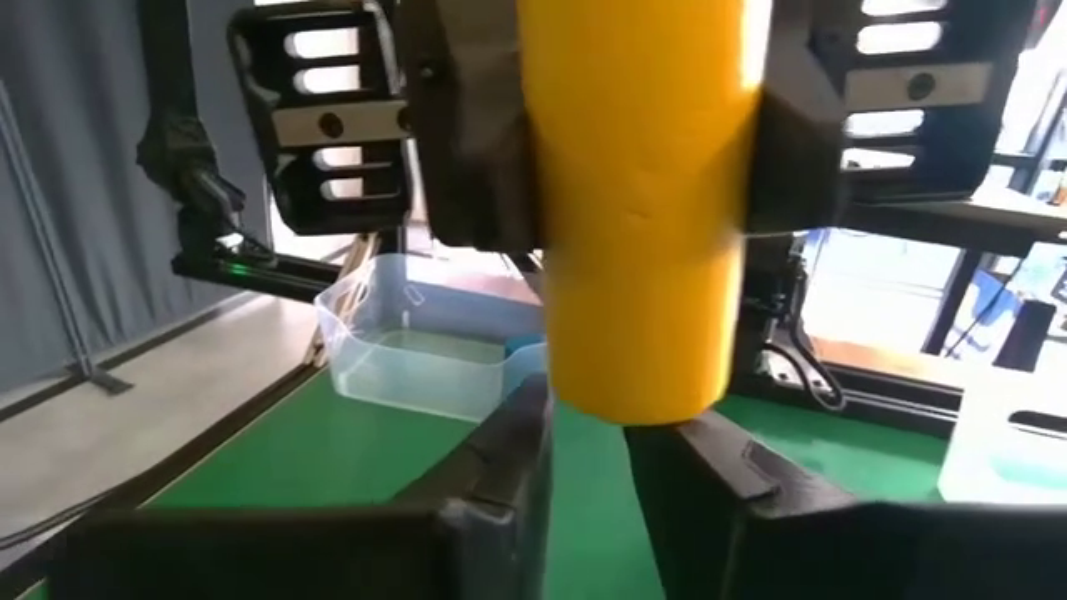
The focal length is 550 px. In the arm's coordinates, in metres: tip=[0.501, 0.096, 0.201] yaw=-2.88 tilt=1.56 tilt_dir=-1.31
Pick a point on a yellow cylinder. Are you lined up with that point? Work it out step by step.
Yellow cylinder: pixel (642, 217)
Spot straight below the gripper: below the picture
Offset right in the picture ≈ -0.004 m
Offset up in the picture ≈ -0.029 m (measured parallel to the ground, though from here the point appears above the landing spot)
Picture right, in the arm's axes = (cos(yaw), sin(yaw)) = (cos(-2.88), sin(-2.88)) = (-0.966, -0.259)
Picture up, in the arm's axes = (-sin(yaw), cos(yaw)) = (0.259, -0.966)
Move = offset right × picture right + offset up × picture up = -0.004 × (-0.966, -0.259) + (-0.029) × (0.259, -0.966) = (-0.004, 0.029) m
New position = tip + move = (0.501, 0.096) + (-0.004, 0.029) = (0.497, 0.125) m
Length of the move = √((-0.004)² + 0.029²) = 0.029 m
Lined up (within 0.02 m)? 0.029 ≥ 0.02, so no
